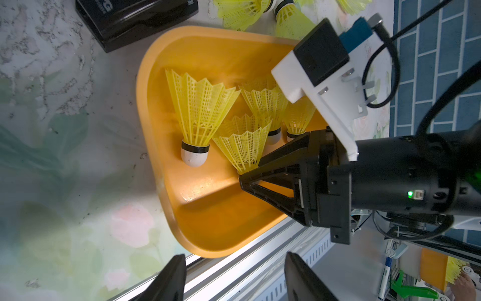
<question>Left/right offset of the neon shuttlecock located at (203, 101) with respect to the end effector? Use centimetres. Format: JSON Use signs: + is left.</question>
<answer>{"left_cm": 2.6}</answer>
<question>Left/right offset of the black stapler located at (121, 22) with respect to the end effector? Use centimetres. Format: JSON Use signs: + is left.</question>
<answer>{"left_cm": 7.9}</answer>
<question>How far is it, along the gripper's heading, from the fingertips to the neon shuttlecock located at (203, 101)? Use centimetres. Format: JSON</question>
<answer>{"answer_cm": 8.1}</answer>
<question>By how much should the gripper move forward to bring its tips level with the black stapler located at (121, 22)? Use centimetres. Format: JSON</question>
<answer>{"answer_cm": 8.3}</answer>
